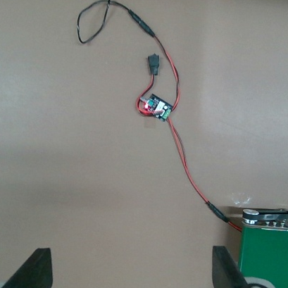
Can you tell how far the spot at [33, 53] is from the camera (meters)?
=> 0.535 meters
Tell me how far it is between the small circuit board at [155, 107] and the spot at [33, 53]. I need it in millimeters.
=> 258 millimeters
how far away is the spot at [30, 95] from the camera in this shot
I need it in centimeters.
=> 54.0 centimeters
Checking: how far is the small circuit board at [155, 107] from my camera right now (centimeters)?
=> 53.4 centimeters
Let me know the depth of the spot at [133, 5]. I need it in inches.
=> 20.9 inches
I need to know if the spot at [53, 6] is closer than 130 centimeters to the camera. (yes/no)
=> yes
